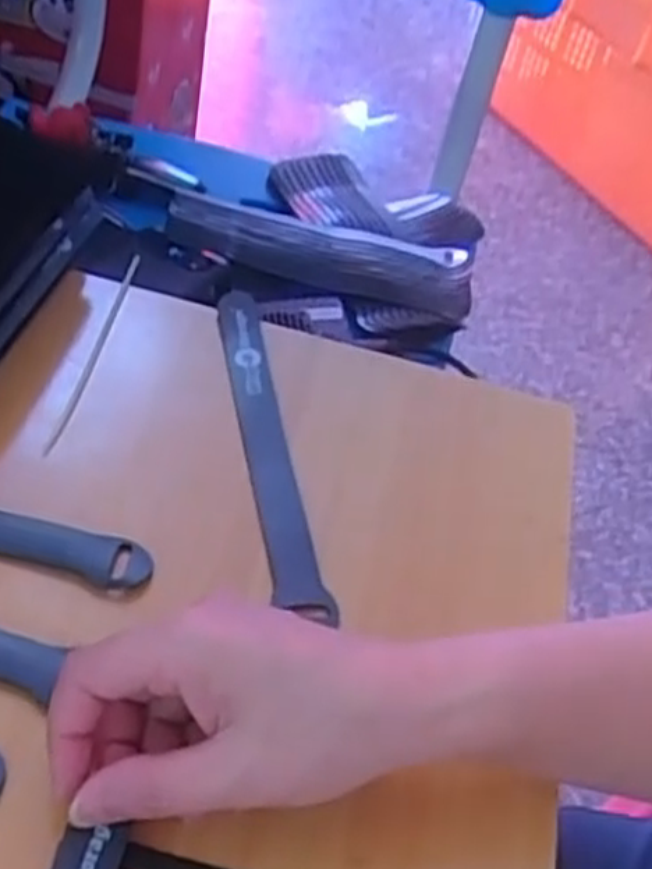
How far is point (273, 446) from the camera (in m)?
0.449
